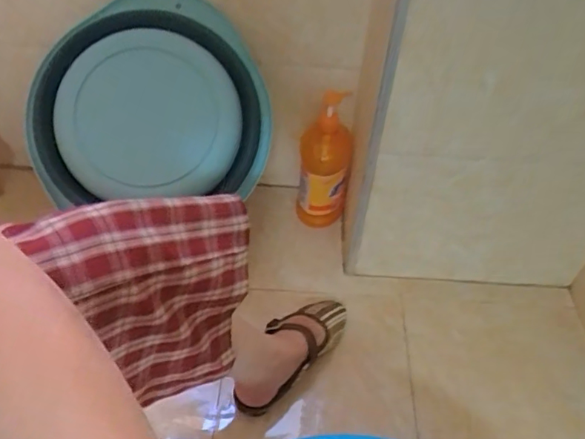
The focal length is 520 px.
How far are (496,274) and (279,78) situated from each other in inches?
20.92

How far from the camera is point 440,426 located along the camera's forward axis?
77.9cm

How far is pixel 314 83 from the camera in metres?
0.936

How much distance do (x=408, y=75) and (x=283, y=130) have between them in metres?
0.387

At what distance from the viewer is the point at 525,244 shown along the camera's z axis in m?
0.899

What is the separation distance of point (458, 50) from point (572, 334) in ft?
1.804

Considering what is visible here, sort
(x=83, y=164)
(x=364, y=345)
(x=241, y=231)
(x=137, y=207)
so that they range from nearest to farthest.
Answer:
(x=137, y=207) → (x=241, y=231) → (x=83, y=164) → (x=364, y=345)

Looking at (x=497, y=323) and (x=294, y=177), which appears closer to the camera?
(x=497, y=323)

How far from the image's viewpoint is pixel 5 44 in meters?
0.906

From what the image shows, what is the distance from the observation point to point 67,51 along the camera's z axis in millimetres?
807

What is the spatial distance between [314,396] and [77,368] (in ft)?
2.011

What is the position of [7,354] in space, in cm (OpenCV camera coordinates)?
(-12.6, 6.0, 23.0)

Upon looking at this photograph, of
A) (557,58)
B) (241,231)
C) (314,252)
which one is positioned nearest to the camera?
(241,231)

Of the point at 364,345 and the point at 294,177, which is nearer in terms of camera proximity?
the point at 364,345

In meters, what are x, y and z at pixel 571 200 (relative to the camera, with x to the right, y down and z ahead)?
(0.443, -0.030, 0.828)

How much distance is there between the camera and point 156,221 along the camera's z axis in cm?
46.4

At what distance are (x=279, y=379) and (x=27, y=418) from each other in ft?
1.741

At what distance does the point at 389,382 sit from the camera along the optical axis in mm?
834

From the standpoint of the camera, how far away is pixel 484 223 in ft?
2.798

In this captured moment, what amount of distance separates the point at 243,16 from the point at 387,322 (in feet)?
1.888

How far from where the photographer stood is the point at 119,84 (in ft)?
2.792

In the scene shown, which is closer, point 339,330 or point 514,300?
point 339,330

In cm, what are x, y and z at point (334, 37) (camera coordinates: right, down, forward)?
(7.2, -30.9, 88.4)
